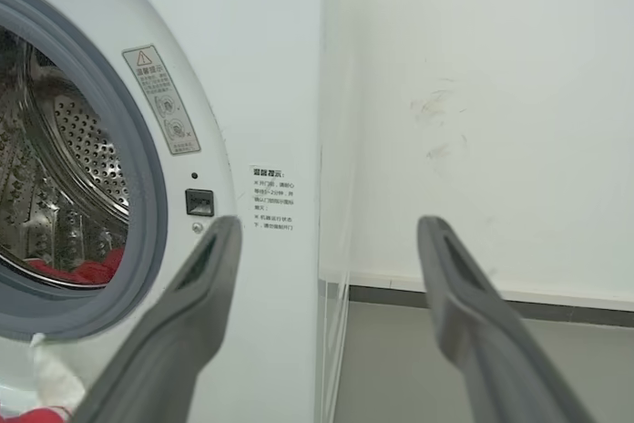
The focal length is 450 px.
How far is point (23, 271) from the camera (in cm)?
53.5
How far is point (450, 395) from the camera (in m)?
0.81
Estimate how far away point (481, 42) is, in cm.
84.6
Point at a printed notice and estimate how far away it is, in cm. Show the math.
Pixel: (145, 61)
Endpoints: (138, 49), (189, 153)
Size in the image = √((189 - 138)² + (153 - 49)²) = 116 px
Actual size ≈ 8.2 cm
Depth = focal length × actual size / size in the image = 450 × 8.2 / 116 = 31.8 cm
